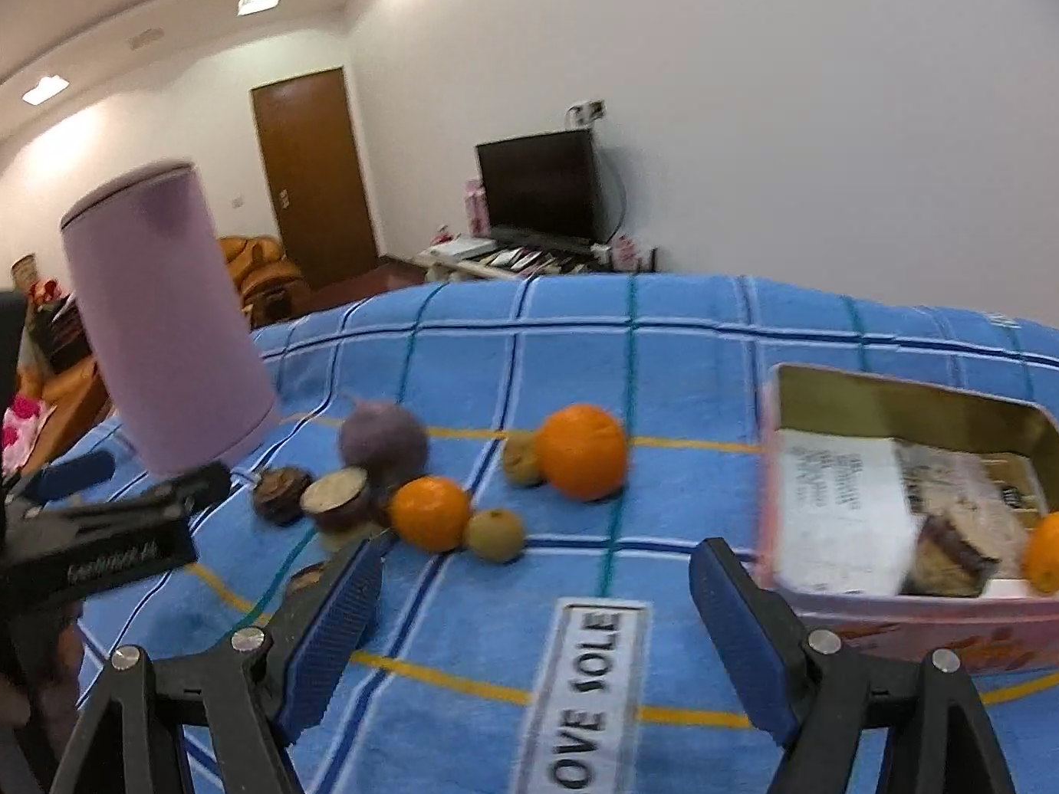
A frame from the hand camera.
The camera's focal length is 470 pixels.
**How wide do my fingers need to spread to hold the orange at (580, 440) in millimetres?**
44

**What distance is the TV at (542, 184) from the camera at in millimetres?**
1753

